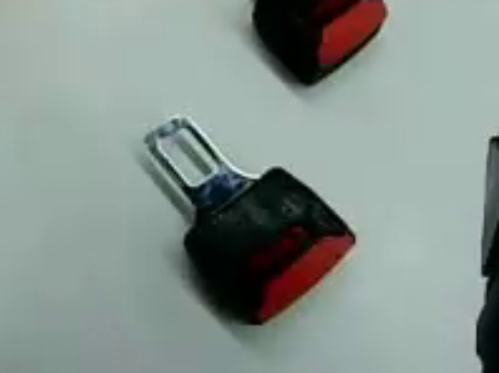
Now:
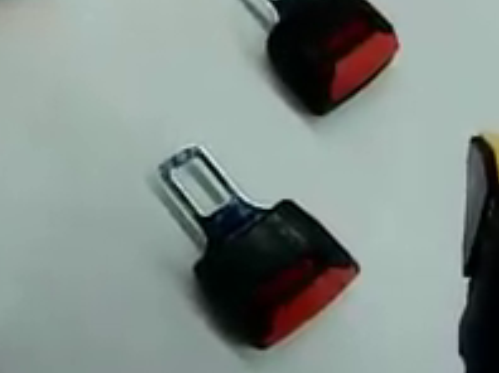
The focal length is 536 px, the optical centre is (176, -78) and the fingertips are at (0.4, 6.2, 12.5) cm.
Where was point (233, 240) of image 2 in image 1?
[222, 211]
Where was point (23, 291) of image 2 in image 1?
[12, 269]
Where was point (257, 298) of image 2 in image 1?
[249, 271]
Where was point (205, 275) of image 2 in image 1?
[195, 249]
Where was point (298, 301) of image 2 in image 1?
[292, 273]
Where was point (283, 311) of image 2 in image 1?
[277, 283]
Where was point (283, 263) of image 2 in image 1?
[275, 233]
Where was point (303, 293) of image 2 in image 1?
[297, 264]
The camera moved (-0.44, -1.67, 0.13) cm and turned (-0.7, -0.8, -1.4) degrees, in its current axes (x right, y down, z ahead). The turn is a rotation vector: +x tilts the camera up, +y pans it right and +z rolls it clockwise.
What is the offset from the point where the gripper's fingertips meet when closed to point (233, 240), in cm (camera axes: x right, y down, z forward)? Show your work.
In image 1: (222, 211)
Lens distortion: too large to triangulate
Depth by eye ≈ 18.0 cm
Right of the camera ≈ 2.2 cm
Down from the camera ≈ 12.3 cm
Offset = (right, down, depth) - fingertips = (2.2, 12.3, 18.0) - (0.4, 6.2, 12.5) = (1.8, 6.1, 5.5) cm
If I closed now, would that point be between the fingertips? no
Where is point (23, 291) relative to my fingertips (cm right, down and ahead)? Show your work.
In image 1: (12, 269)
Lens distortion: too large to triangulate
Depth by eye ≈ 17.5 cm
Right of the camera ≈ -6.3 cm
Down from the camera ≈ 15.1 cm
Offset = (right, down, depth) - fingertips = (-6.3, 15.1, 17.5) - (0.4, 6.2, 12.5) = (-6.7, 8.9, 5.0) cm
If I closed now, would that point be between the fingertips? no
